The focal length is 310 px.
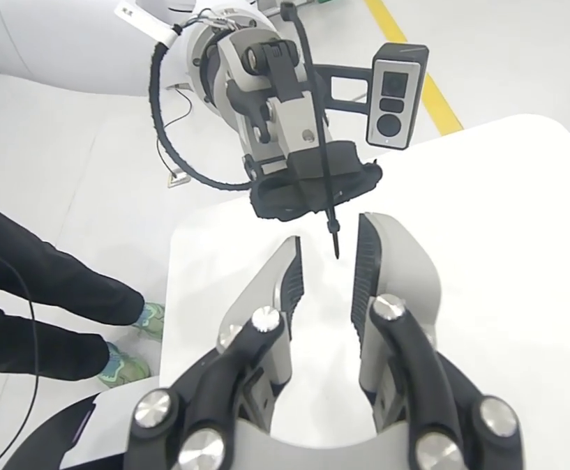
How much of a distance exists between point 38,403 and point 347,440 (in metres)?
1.429

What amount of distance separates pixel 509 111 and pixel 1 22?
5.310ft

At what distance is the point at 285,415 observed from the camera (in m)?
0.326

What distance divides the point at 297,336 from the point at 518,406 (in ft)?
0.753

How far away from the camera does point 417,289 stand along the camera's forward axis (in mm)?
89

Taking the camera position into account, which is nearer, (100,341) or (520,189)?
(520,189)

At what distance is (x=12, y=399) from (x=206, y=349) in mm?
1395

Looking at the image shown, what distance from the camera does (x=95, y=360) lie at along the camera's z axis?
109.7 cm

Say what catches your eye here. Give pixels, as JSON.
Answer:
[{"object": "black zip tie", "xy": [316, 122]}]

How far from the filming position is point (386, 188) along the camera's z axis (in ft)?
1.427

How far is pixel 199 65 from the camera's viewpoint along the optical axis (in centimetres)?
22.9

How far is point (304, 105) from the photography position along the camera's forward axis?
140mm

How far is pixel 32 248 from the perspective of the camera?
0.871 m

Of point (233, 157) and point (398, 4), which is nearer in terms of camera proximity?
point (233, 157)

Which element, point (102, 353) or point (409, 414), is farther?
point (102, 353)

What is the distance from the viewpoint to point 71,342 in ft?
3.378

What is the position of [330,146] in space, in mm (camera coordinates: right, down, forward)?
(21, -39, 136)

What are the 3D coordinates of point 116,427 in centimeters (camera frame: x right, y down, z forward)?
(-35.0, 41.1, 71.3)
